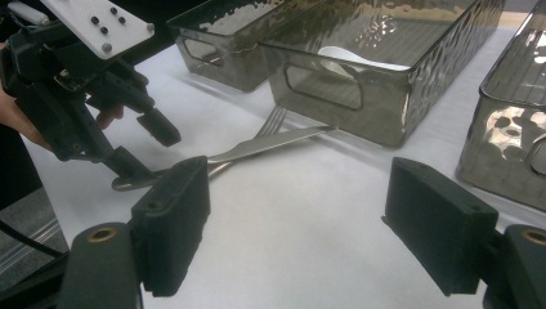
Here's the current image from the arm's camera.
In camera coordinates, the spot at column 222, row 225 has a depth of 22.6 centimeters.
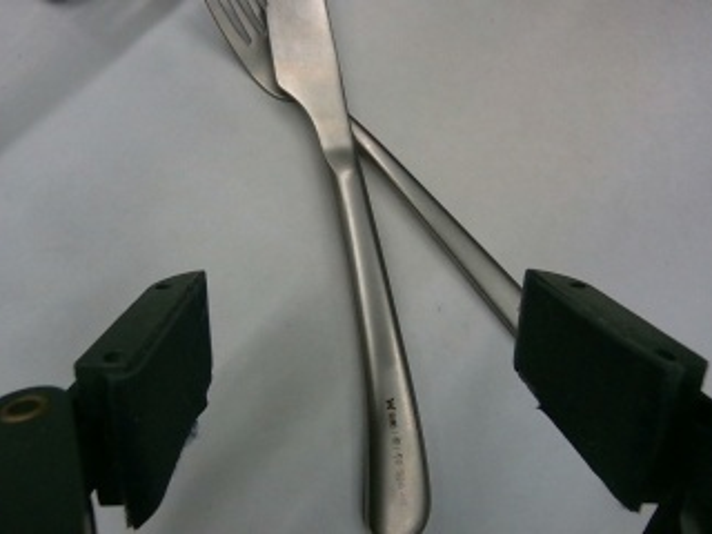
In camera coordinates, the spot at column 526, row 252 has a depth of 16.2 centimeters.
